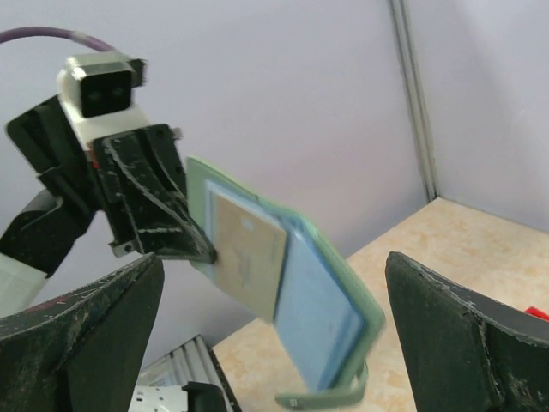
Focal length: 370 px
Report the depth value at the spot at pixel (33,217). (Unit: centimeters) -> 35.2 cm.
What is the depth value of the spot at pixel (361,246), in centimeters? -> 99.8 cm.
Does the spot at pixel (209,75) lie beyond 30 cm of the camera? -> Yes.
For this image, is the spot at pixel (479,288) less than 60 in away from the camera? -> Yes.
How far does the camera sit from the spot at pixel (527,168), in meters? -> 0.748 m.
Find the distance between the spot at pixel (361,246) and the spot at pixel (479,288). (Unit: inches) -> 13.5 in.
